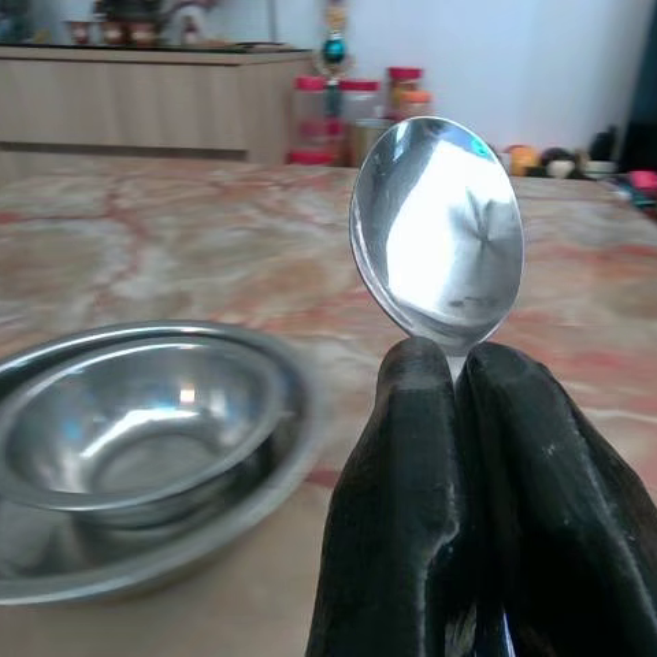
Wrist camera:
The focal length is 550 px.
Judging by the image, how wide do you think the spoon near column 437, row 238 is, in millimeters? Roughly 47 millimeters
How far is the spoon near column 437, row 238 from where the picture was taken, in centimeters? Roughly 12 centimeters
